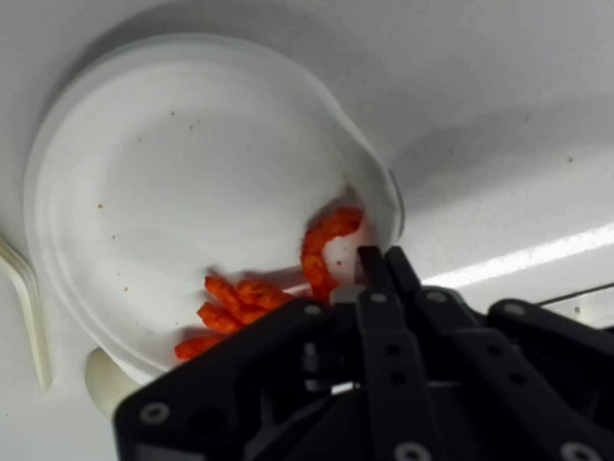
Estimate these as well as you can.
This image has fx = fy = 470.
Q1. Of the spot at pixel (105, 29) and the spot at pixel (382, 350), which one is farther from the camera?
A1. The spot at pixel (105, 29).

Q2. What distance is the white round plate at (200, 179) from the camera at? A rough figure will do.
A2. 174 mm.

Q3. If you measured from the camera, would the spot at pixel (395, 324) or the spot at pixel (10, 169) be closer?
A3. The spot at pixel (395, 324).

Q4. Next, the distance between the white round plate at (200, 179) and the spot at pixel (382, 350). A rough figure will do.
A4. 104 mm.

